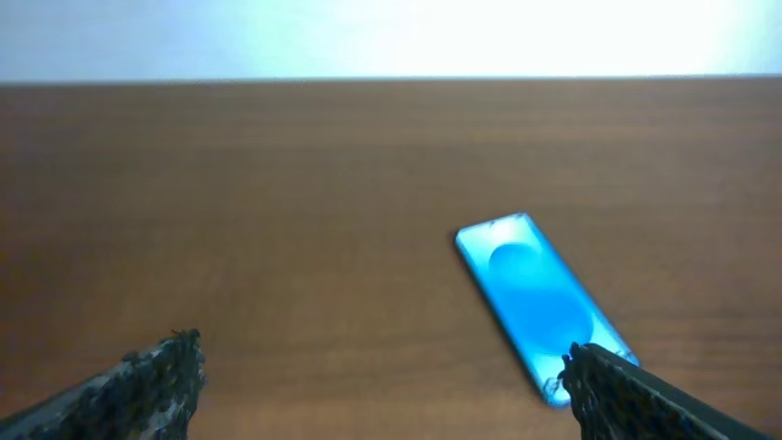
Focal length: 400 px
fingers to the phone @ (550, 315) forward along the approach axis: 16.9 centimeters
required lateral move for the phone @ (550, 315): Right
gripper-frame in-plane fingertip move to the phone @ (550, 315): Right 12.2 centimeters; down 12.6 centimeters
